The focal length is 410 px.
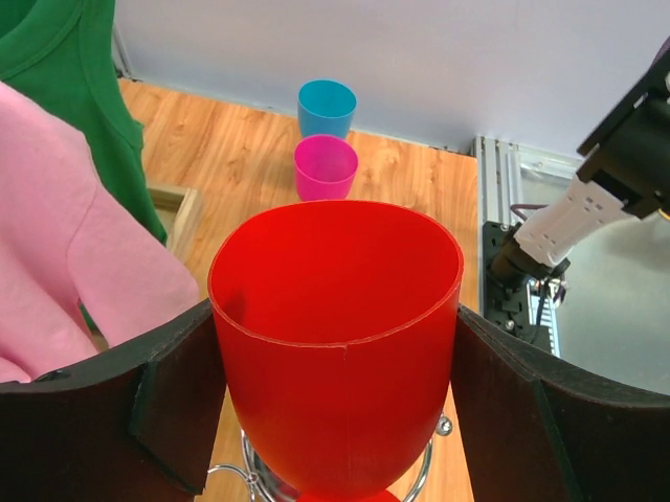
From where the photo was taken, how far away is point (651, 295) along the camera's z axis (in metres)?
0.70

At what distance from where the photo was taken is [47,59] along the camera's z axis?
1.005ft

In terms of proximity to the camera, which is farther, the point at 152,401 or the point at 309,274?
the point at 309,274

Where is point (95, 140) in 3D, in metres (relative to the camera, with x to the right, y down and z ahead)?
(-0.229, -0.107, 0.378)

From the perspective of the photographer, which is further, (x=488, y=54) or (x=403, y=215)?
(x=488, y=54)

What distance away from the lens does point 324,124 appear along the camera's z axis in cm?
57.1

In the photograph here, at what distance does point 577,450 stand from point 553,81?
0.80 meters

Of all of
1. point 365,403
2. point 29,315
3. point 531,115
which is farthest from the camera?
point 531,115

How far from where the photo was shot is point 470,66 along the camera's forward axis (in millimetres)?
710

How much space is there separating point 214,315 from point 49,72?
325mm

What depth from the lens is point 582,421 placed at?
0.06 metres

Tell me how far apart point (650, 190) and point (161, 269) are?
40.1cm

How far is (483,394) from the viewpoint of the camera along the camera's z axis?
0.10 metres

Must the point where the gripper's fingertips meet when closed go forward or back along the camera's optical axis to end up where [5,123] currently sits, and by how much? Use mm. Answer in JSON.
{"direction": "forward", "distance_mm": 49}

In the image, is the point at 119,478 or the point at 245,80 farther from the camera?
the point at 245,80

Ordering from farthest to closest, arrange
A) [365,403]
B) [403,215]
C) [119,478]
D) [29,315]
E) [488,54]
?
[488,54] > [29,315] > [403,215] > [365,403] > [119,478]

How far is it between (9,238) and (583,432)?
12.23 inches

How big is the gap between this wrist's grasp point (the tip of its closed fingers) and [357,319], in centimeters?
2.6

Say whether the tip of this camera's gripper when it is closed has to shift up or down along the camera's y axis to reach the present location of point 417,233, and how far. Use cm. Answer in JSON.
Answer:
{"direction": "up", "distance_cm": 2.6}

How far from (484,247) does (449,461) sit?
340 mm

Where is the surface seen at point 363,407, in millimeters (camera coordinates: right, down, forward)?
(5, 36, 95)

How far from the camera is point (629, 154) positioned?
1.017 feet

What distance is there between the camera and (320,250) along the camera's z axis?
0.538 feet

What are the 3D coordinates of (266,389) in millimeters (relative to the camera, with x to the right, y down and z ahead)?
(-18, 32, 96)

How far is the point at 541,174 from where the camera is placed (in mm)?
805

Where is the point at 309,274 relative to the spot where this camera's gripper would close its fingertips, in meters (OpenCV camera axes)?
(-0.012, -0.011, 0.017)
